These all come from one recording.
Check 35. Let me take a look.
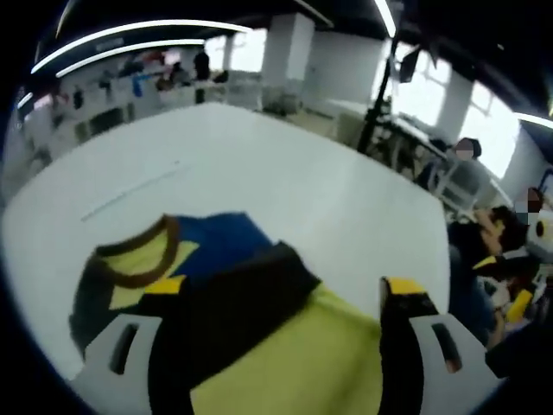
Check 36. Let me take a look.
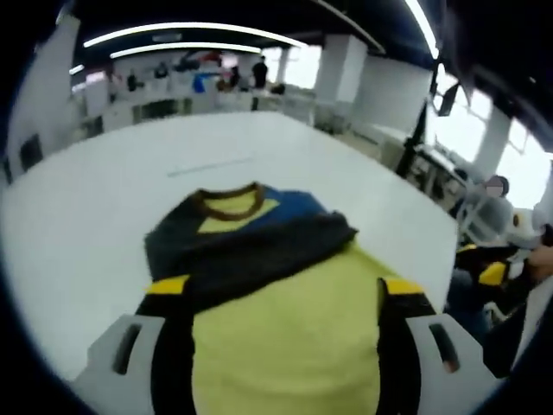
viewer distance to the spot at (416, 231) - 0.36 m
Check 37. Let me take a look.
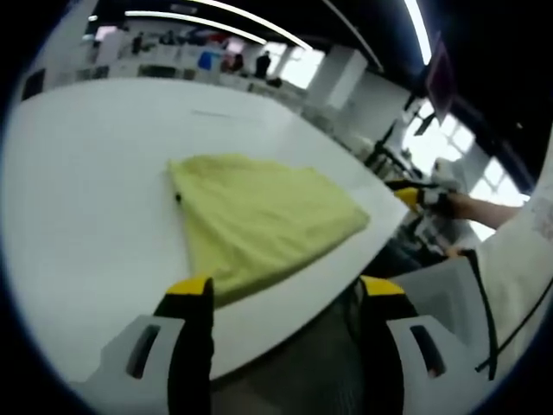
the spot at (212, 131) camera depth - 0.41 m
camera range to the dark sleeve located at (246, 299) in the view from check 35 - 0.16 m
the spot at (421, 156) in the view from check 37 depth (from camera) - 3.39 m
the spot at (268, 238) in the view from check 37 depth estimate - 0.21 m
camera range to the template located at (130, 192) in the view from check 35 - 0.26 m
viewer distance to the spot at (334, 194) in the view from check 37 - 0.41 m
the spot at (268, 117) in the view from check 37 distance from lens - 0.75 m
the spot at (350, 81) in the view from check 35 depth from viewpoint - 3.72 m
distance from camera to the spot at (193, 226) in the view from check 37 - 0.17 m
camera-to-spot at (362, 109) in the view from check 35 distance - 1.98 m
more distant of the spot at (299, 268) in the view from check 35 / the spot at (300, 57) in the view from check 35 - the spot at (300, 57) in the view from check 35
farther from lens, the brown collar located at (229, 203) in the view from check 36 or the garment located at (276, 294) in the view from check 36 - the brown collar
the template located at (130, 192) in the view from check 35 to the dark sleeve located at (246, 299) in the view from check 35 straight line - 0.30 m
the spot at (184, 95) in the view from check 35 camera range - 1.69 m
